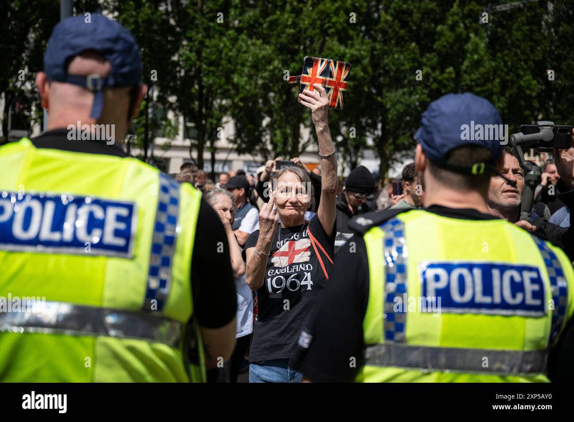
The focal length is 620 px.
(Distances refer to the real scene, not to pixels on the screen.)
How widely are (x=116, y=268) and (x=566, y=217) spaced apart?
5.83 metres

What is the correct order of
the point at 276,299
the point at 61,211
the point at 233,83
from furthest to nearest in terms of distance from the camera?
1. the point at 233,83
2. the point at 276,299
3. the point at 61,211

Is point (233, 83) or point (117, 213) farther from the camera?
point (233, 83)

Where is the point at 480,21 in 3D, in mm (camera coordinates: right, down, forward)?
(9318, -9106, 29859)

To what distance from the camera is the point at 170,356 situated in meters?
2.01

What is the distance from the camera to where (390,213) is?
226 cm

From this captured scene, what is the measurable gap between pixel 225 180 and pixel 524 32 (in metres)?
21.1

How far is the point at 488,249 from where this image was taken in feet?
7.05

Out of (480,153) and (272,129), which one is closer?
(480,153)

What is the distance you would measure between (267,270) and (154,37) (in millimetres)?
20134

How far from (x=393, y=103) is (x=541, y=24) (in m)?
9.33

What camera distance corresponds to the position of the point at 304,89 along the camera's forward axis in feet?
13.2

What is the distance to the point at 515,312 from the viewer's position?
2135 millimetres

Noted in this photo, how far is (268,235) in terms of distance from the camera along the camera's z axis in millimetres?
4188

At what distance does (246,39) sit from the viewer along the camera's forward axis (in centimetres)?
2266

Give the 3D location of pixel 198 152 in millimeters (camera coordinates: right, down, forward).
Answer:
(-3461, -2299, 24375)

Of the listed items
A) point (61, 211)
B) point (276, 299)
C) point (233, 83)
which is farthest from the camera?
point (233, 83)

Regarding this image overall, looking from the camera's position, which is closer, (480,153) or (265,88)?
(480,153)

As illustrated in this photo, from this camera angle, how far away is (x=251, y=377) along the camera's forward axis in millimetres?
4316

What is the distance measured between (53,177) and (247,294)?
3.58m

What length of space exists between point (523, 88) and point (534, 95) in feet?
2.16

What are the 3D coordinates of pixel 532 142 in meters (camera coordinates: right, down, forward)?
(1.40, -0.39, 3.54)

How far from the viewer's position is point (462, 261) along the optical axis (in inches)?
83.3
